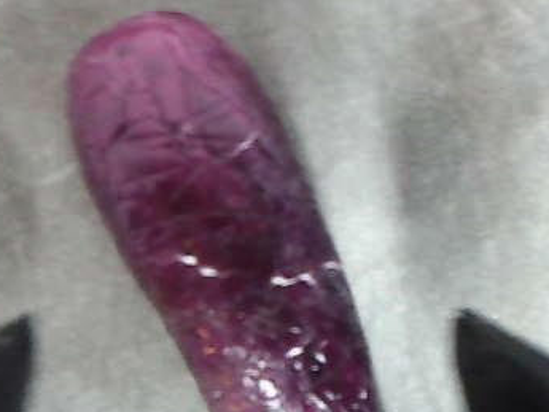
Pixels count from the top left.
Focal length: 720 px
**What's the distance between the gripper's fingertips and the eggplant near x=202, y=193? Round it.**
0.03 metres

